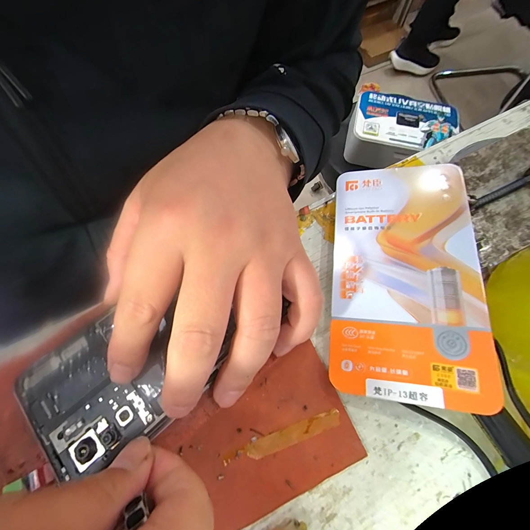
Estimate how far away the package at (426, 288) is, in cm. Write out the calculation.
Opposite edges: (418, 165), (418, 405)
Real span ≈ 16.8 cm
Apparent span = 405 − 165 = 240 px
Focal length ≈ 260 px
Distance = focal length × real span ÷ apparent span = 260 × 16.8 ÷ 240 = 18.2 cm
